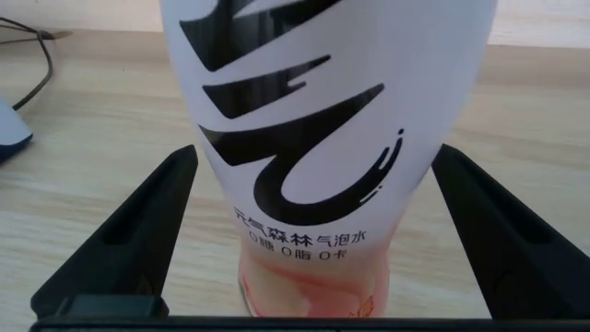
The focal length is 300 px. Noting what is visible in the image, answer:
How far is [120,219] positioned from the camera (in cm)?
8.0

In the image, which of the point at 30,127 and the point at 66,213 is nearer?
the point at 66,213

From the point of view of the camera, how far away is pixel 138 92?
0.339m

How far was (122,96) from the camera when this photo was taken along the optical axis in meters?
0.335

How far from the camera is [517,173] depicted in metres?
0.232

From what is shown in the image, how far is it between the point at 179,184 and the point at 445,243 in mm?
163

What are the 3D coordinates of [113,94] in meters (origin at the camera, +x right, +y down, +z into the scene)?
(-0.205, -0.081, 0.341)

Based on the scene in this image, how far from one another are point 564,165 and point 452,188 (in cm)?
20.1

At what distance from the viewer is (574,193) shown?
214 mm

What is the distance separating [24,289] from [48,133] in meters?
0.183

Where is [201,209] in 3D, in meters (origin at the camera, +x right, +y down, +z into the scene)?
(-0.065, 0.031, 0.210)

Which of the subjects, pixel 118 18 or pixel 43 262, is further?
pixel 118 18

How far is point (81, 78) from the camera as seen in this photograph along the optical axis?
1.250 ft

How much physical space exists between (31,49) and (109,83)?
0.238 metres

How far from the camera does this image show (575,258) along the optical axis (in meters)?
0.070

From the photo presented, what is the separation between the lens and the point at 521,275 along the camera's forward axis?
73mm

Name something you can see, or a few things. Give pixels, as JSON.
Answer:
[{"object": "bottle", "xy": [323, 157]}]

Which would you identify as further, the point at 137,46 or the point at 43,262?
the point at 137,46
